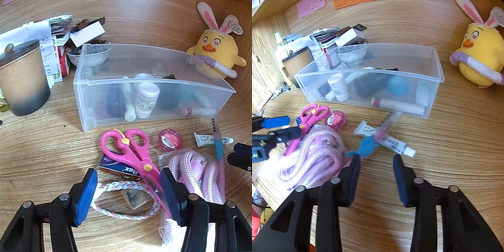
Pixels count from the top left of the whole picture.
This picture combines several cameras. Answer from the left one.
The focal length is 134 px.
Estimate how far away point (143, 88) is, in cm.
14.3
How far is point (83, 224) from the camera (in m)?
0.11
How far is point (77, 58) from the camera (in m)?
0.23
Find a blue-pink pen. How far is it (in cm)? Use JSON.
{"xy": [219, 146], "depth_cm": 16.0}
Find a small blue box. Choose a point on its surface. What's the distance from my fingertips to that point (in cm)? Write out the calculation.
Where the fingertips would meet: at (128, 172), depth ≈ 13.1 cm
Small blue box: at (120, 168), depth ≈ 14.0 cm
Forward = object depth - fingertip depth = 14.0 - 13.1 = 0.9 cm
Right of the fingertips ≈ -0.9 cm
Down from the fingertips ≈ -0.1 cm
Distance = sqrt(forward^2 + right^2 + down^2) = sqrt(0.9^2 + (-0.9)^2 + (-0.1)^2) = 1.3 cm
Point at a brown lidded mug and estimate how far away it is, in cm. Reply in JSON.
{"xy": [22, 79], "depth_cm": 13.5}
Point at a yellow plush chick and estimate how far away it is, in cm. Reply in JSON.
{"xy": [216, 50], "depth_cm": 26.4}
